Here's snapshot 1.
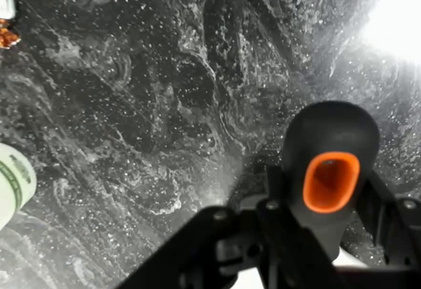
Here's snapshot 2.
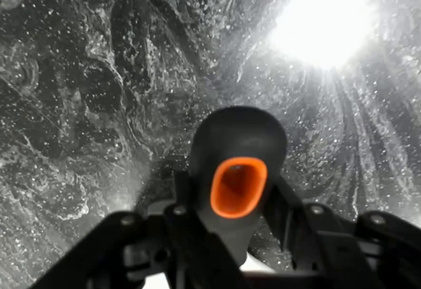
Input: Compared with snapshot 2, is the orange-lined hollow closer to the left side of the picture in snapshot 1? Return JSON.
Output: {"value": "no"}
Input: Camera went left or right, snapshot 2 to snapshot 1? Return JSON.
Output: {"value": "left"}
